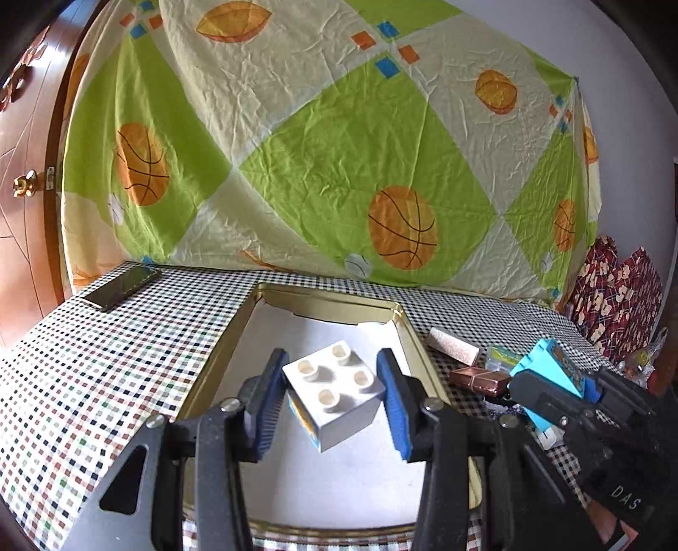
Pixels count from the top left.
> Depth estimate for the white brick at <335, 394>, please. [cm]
8.8 centimeters
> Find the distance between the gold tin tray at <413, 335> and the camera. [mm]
274 millimeters
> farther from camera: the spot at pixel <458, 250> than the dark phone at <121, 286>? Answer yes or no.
yes
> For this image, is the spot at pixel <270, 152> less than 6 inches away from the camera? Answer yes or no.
no
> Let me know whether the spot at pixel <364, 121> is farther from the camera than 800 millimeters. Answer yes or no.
no
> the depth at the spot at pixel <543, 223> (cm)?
49.5 centimeters
